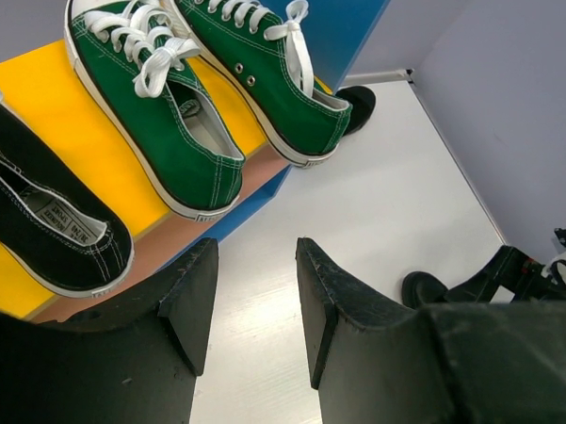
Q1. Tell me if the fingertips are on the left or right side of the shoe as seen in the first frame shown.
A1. right

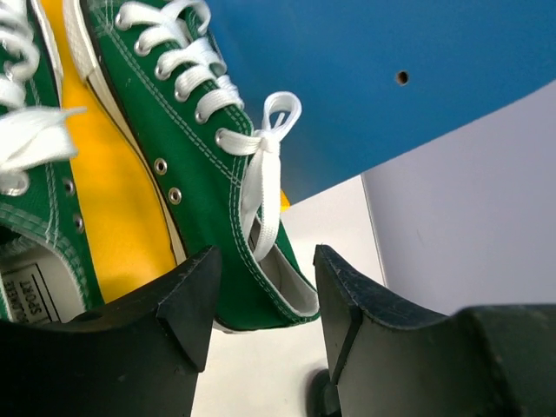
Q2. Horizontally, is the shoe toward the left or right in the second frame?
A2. left

